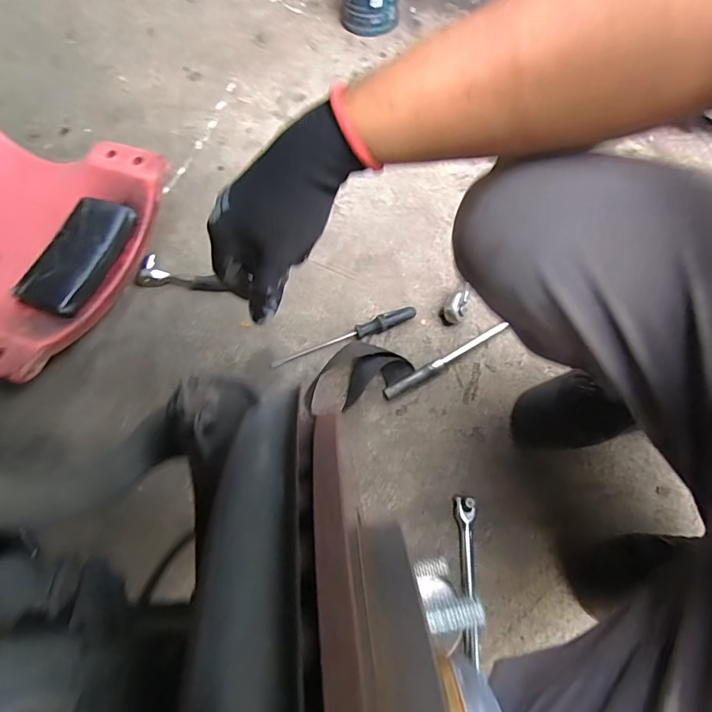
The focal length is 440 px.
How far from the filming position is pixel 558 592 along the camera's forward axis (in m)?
0.575

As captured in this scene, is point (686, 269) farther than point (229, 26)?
No

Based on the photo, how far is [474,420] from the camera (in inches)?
25.96

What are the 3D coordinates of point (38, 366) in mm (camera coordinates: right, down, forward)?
(-428, 14, 589)

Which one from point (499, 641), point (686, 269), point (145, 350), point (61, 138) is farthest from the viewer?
point (61, 138)

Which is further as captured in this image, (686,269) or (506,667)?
(506,667)

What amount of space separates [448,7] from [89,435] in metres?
1.188

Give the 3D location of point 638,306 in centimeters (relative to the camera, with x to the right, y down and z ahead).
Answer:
(17.5, -3.0, 27.0)

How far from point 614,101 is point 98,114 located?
40.08 inches

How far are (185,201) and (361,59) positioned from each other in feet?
1.672

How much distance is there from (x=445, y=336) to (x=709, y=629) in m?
0.480

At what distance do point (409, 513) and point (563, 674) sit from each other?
0.273m

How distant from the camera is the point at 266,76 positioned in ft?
3.097

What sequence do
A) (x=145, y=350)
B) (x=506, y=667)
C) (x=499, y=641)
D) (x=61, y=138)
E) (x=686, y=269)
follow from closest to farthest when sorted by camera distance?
1. (x=686, y=269)
2. (x=506, y=667)
3. (x=499, y=641)
4. (x=145, y=350)
5. (x=61, y=138)

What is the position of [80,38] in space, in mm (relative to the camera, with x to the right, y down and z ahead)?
(-632, -729, 1001)

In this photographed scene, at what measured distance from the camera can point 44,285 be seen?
63.4cm

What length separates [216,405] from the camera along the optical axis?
0.612ft

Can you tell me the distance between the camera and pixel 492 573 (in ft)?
1.893

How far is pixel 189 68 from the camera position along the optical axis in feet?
3.110

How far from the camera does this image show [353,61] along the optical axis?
956 mm

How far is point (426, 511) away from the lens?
0.612 m

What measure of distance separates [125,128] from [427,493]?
36.32 inches

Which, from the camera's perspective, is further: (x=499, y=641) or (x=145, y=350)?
(x=145, y=350)
